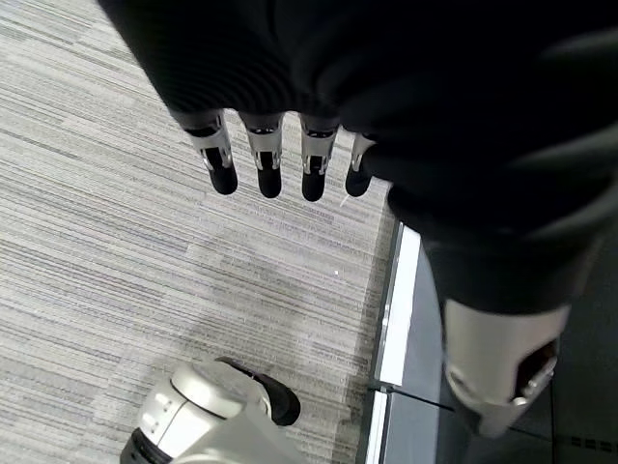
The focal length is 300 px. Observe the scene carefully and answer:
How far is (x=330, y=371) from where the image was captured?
620mm

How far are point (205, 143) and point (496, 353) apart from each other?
0.15 metres

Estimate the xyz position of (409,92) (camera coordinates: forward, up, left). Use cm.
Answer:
(4.6, 2.4, -1.4)

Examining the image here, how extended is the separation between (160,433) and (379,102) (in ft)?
0.91

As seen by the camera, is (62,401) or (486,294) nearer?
(486,294)

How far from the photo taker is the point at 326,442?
22.43 inches

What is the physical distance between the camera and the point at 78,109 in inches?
27.45

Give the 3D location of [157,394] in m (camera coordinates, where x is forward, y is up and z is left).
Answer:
(0.245, -0.118, 0.128)

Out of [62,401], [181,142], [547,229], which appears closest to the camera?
[547,229]

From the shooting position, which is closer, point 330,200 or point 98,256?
point 98,256

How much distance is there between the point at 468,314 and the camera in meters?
0.10

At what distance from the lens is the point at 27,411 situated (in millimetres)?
476

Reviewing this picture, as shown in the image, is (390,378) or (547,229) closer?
(547,229)

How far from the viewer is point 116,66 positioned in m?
0.77

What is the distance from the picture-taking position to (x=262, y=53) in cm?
6.1

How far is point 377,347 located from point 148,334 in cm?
42.2

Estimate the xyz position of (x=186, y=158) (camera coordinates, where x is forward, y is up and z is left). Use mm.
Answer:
(719, 218, 307)

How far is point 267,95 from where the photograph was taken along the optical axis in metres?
0.08

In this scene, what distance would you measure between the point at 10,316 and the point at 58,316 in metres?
0.07

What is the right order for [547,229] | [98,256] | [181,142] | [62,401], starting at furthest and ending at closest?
[181,142]
[98,256]
[62,401]
[547,229]

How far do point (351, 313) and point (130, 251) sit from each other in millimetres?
479

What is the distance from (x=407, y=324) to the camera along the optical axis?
0.54 metres

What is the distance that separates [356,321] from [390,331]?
0.15 m
